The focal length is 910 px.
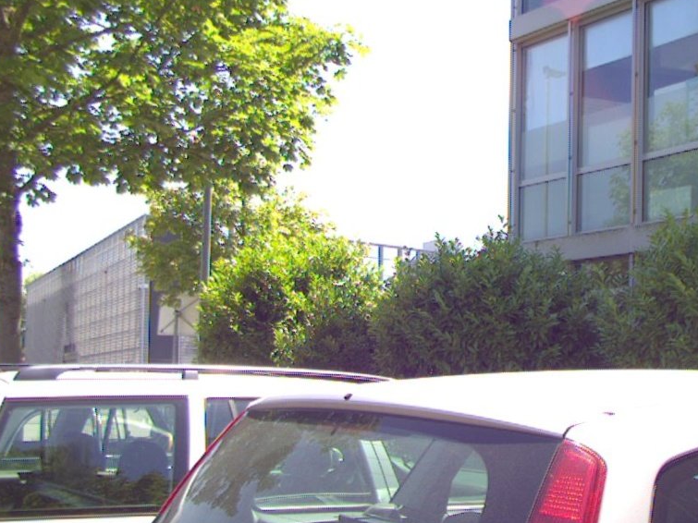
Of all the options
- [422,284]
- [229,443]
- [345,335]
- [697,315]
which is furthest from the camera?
[345,335]

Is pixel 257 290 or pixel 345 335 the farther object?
pixel 257 290

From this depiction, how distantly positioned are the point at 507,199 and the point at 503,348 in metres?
5.90

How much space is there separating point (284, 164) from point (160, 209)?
31.6ft

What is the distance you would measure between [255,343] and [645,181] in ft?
19.8

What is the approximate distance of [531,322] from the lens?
9439 mm

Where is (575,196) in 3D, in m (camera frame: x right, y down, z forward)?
(3.51, -0.97, 13.97)

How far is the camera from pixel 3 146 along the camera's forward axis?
960 centimetres

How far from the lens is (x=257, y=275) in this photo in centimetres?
1363

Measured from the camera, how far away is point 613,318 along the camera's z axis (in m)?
8.85

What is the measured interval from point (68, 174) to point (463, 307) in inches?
241

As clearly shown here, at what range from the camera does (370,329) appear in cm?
1085

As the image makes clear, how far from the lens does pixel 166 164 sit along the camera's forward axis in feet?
39.4

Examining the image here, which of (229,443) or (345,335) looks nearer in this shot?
(229,443)

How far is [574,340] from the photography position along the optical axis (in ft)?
32.1

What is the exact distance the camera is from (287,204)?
20.7 metres

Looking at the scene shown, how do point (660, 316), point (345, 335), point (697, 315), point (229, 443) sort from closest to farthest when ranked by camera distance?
point (229, 443) < point (697, 315) < point (660, 316) < point (345, 335)

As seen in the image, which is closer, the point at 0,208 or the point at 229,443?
the point at 229,443

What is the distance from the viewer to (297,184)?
21.6 metres

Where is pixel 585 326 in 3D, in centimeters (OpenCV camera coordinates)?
(262, 68, 985)

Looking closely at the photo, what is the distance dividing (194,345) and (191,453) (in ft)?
40.2

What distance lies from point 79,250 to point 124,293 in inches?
426

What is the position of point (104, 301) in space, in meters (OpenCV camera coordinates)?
(-13.08, 2.22, 50.82)
